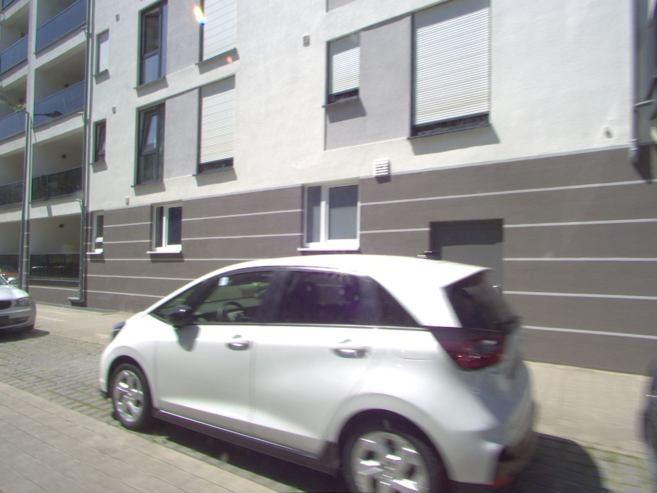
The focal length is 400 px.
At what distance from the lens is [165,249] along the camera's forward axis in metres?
11.3

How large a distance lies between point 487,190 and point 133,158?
10.2 m

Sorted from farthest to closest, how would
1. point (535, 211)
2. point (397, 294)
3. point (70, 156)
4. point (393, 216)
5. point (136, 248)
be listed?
1. point (70, 156)
2. point (136, 248)
3. point (393, 216)
4. point (535, 211)
5. point (397, 294)

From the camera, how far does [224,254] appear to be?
977 centimetres

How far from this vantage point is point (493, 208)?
651 centimetres

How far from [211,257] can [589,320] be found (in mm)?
7933

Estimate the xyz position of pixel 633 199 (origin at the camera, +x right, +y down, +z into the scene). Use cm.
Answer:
(418, -61, 553)

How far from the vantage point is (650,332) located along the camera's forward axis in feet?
17.6

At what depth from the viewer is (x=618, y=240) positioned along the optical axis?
5603 mm

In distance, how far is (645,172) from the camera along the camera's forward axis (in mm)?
5481

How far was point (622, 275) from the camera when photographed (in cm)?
555

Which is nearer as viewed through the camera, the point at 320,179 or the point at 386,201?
the point at 386,201

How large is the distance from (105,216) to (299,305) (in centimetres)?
1191

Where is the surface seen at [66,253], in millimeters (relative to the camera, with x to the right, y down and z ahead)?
(-9200, 227, 14147)

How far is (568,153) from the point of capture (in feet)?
19.6

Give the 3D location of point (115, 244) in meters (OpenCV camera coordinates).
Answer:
(-6.59, -0.06, 12.46)

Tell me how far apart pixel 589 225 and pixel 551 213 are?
0.51 meters

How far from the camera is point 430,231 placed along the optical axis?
707 cm

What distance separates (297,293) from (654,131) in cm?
560

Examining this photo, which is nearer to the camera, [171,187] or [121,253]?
[171,187]

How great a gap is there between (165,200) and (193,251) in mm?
1830

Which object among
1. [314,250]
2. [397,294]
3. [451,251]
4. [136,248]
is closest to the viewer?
[397,294]

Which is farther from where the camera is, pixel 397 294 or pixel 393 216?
pixel 393 216
